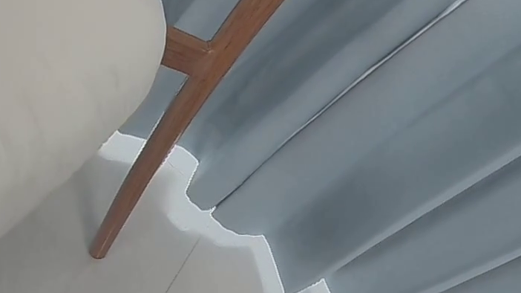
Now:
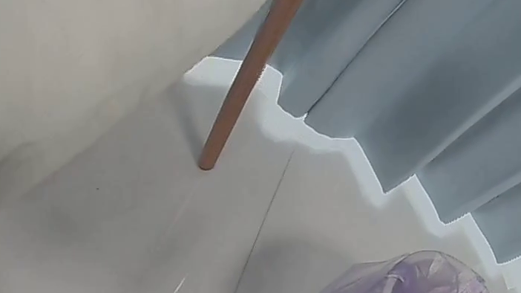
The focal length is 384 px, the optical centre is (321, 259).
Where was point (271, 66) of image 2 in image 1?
[181, 155]
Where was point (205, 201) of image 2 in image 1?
[91, 292]
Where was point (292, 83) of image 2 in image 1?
[203, 175]
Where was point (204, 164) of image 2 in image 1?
[96, 252]
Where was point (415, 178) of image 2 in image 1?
[323, 282]
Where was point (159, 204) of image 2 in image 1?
[39, 290]
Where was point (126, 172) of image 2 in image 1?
[11, 250]
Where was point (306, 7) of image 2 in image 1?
[228, 99]
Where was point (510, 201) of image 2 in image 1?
out of view
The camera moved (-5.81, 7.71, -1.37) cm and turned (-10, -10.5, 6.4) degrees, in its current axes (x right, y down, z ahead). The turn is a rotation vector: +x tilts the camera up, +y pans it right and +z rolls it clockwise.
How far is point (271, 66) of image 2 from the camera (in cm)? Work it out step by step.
In image 1: (181, 155)
Lens distortion: too large to triangulate
Depth by eye ~ 74.0 cm
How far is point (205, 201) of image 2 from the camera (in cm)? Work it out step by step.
In image 1: (91, 292)
Lens distortion: too large to triangulate
Depth by eye ~ 58.8 cm
